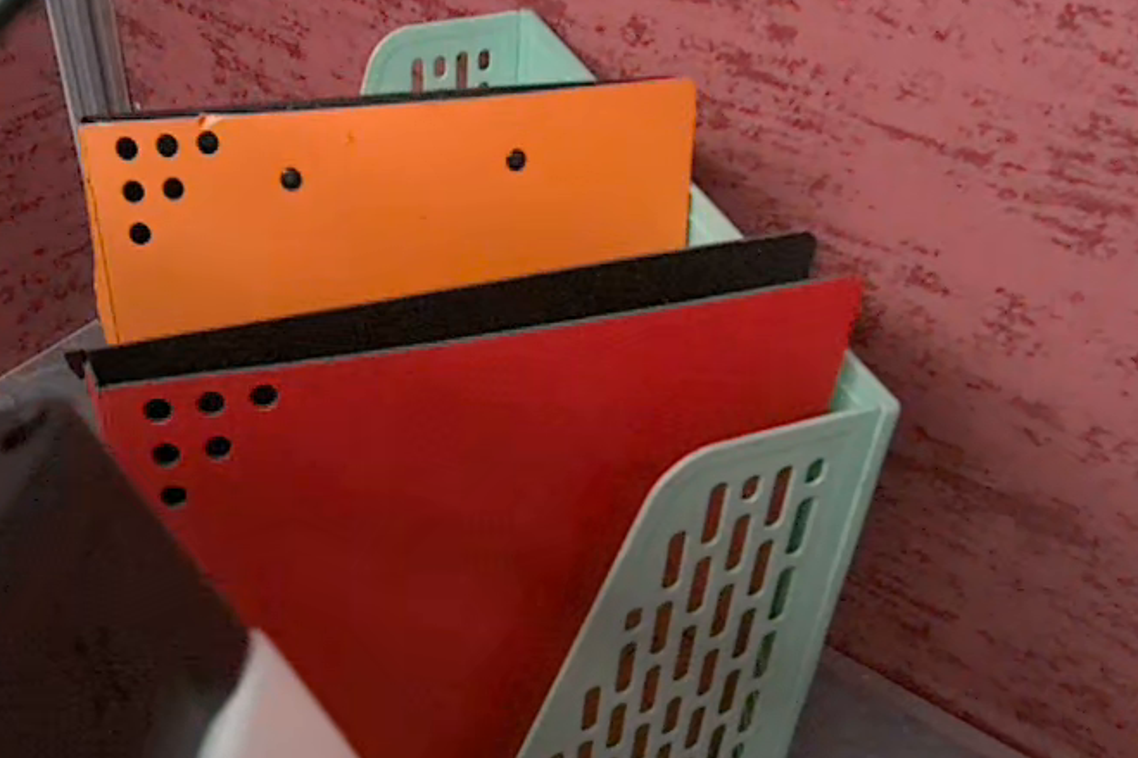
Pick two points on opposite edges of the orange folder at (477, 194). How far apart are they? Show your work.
Physical span ≈ 23.3 cm
Endpoints: (93, 233), (689, 174)
Span in pixels = √((689 − 93)² + (233 − 174)²) = 599 px
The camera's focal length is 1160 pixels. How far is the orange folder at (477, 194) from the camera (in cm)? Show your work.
Distance = focal length × physical span / span in pixels = 1160 × 23.3 / 599 = 45.1 cm
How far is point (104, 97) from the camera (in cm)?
84.4
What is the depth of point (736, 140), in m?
0.56
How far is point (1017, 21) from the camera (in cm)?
45.4
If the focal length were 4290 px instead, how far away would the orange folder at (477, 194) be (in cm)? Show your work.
Distance = focal length × physical span / span in pixels = 4290 × 23.3 / 599 = 166.9 cm
